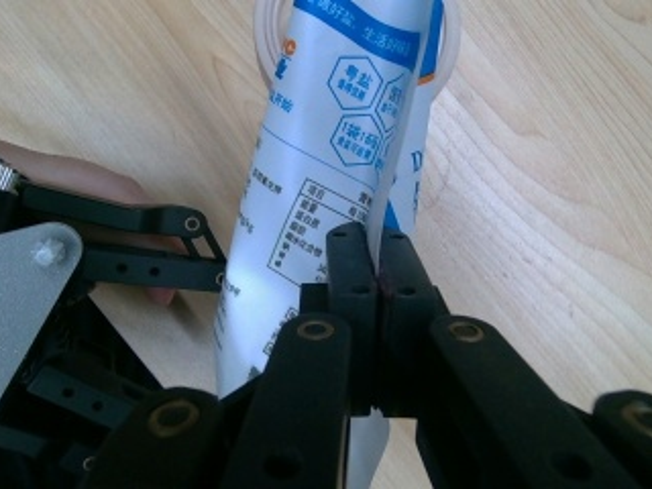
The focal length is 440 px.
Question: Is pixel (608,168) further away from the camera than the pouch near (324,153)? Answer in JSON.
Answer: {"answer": true}

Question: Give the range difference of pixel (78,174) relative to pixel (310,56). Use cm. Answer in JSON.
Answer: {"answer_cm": 5.4}

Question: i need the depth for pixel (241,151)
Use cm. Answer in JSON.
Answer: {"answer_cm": 25.5}

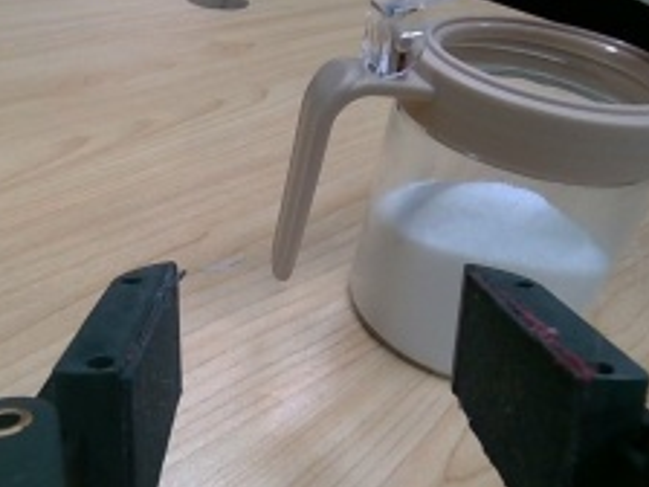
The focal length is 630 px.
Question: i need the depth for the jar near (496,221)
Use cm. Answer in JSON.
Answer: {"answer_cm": 17.5}

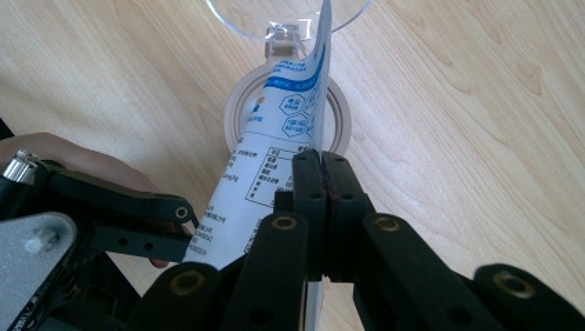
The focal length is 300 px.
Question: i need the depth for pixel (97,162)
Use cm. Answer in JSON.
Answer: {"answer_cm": 16.3}

